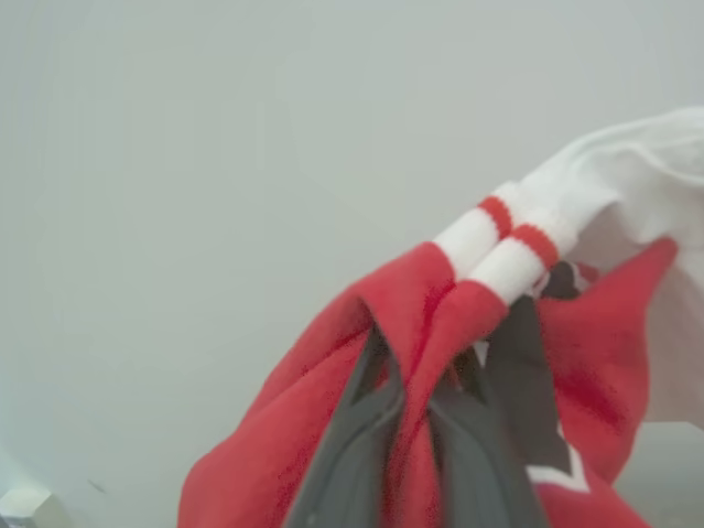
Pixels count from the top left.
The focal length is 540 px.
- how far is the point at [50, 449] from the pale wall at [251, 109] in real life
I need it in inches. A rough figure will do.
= 20
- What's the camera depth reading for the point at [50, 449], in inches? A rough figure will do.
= 26
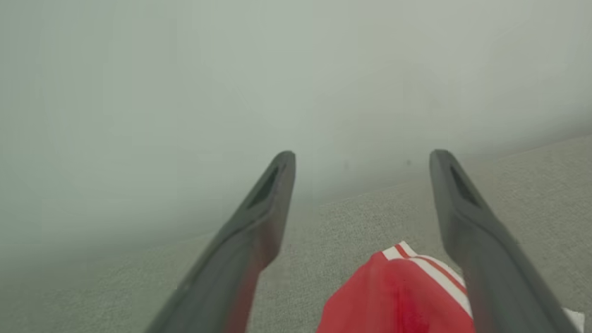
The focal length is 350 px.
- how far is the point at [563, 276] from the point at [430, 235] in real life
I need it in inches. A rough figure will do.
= 4
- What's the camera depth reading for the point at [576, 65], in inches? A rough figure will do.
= 16
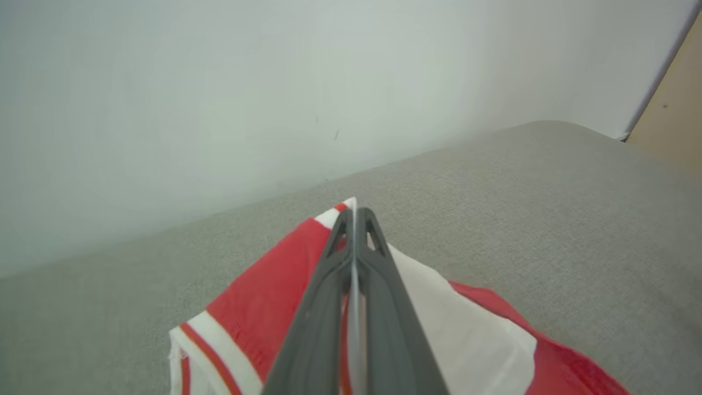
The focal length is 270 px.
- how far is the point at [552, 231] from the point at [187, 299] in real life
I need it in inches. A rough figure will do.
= 14
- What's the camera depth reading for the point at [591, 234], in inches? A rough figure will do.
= 11
